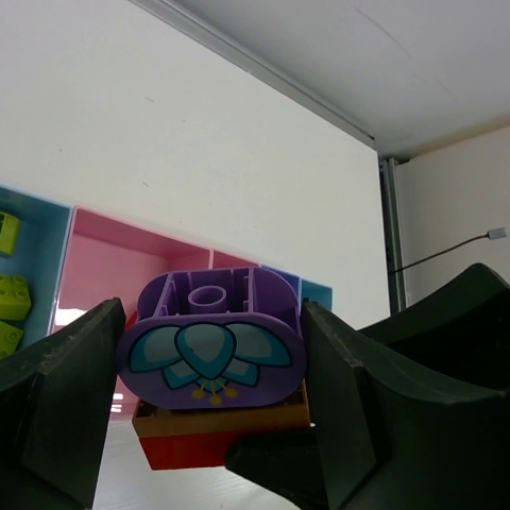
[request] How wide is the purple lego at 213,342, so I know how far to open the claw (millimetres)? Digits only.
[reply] 56
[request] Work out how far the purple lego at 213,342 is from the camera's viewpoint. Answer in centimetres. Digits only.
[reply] 12.9
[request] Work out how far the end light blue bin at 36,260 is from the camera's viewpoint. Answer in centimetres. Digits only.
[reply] 35.9
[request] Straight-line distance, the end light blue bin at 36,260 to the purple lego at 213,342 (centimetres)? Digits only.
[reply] 28.3
